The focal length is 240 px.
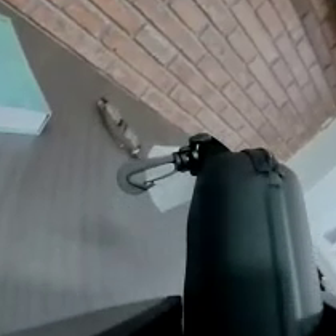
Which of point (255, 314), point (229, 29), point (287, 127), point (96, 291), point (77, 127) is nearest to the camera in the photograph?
point (255, 314)

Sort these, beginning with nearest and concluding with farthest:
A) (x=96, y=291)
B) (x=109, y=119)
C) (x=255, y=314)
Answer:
(x=255, y=314) < (x=96, y=291) < (x=109, y=119)

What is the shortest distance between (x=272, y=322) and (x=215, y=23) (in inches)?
27.61

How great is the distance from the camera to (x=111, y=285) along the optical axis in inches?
9.27

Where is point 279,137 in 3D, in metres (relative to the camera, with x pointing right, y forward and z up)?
(0.451, 0.922, 0.136)

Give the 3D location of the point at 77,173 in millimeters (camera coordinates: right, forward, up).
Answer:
(-117, 323, -7)

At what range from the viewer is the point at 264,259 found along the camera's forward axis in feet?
0.273

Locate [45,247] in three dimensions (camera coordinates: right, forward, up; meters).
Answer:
(-0.115, 0.219, -0.069)

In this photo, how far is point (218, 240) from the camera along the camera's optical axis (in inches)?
3.70

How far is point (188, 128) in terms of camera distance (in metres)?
0.809

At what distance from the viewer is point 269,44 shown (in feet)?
2.162

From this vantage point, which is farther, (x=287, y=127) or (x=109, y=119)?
(x=287, y=127)

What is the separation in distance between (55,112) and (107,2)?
0.339 m

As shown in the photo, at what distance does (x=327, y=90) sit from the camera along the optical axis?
0.808 metres

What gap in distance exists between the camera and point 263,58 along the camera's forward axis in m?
0.688

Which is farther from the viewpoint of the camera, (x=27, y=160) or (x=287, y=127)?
(x=287, y=127)

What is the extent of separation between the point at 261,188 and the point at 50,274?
0.649 feet

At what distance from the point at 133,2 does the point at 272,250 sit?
64.1 cm

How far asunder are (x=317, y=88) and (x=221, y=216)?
94.8 cm

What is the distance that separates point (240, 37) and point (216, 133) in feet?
1.096

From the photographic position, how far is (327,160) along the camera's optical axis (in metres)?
0.881

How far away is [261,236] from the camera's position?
8.7cm

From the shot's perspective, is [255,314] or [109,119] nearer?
[255,314]
